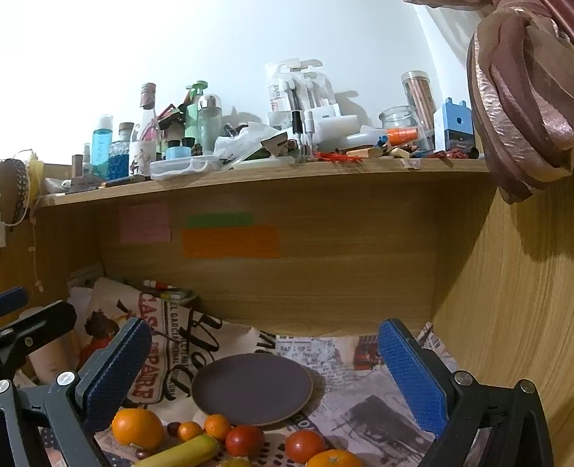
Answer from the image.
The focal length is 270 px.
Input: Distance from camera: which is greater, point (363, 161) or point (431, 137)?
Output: point (431, 137)
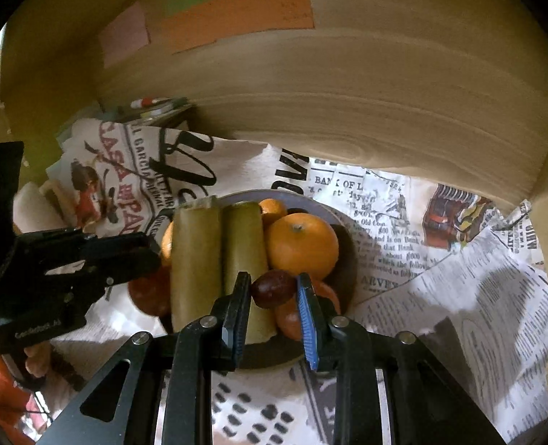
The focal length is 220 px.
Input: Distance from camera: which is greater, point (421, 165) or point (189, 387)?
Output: point (421, 165)
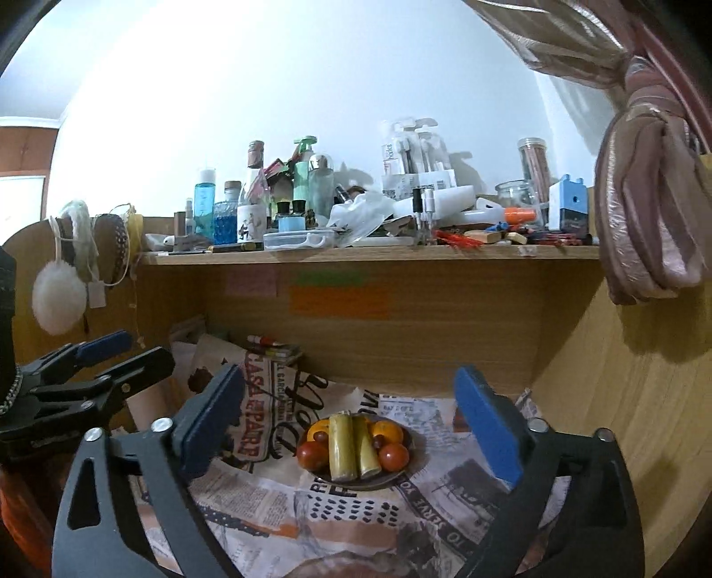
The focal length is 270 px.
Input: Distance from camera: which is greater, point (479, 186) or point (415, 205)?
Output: point (479, 186)
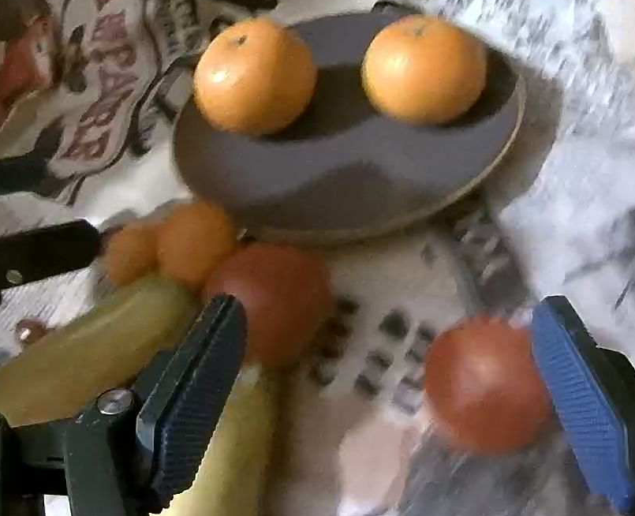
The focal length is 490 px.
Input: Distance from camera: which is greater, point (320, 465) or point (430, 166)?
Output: point (430, 166)
